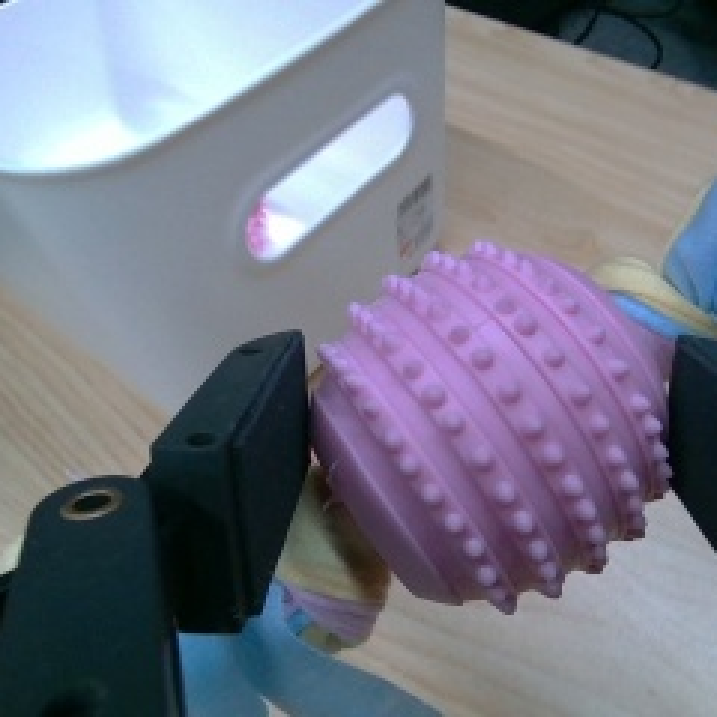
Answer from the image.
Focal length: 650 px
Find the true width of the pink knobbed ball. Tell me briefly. Something like 1.9 in.
